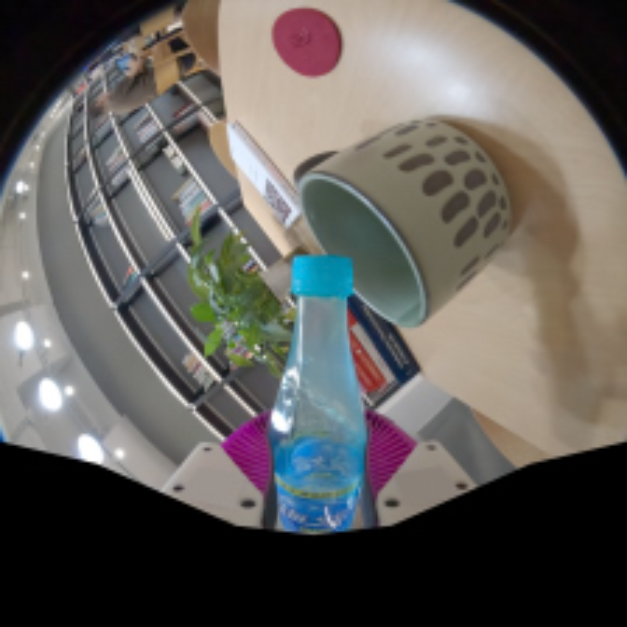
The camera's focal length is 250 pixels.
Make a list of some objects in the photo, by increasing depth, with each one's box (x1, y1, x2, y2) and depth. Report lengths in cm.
- beige ceramic pot: [294, 120, 512, 327], 8.1 cm
- book: [227, 123, 302, 230], 39.2 cm
- book: [347, 294, 420, 383], 43.8 cm
- wooden chair: [207, 120, 238, 179], 67.0 cm
- book: [123, 266, 137, 288], 161.0 cm
- gray bookshelf: [67, 67, 280, 437], 171.7 cm

